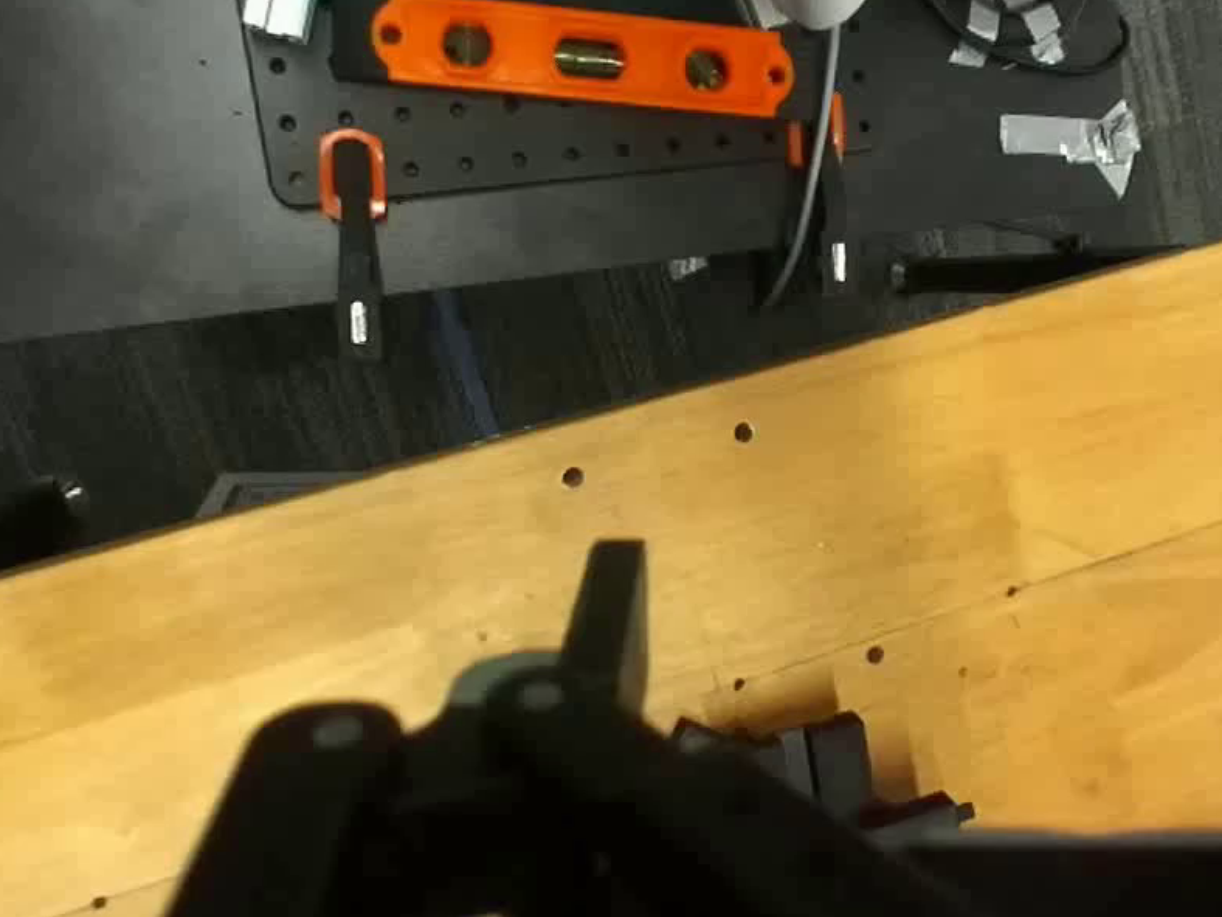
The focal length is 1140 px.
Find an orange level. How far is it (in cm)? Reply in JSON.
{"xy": [448, 42], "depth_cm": 51.7}
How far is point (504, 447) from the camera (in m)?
0.496
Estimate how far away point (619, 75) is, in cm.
53.7
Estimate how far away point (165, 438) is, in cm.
124.3
